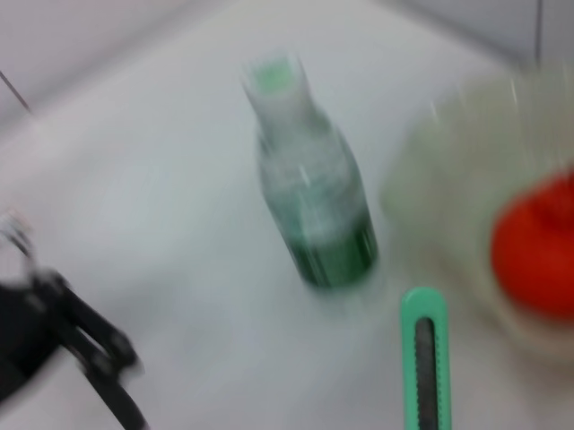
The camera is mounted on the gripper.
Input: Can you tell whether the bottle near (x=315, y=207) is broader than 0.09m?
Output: No
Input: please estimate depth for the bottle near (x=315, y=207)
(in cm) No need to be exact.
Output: 31
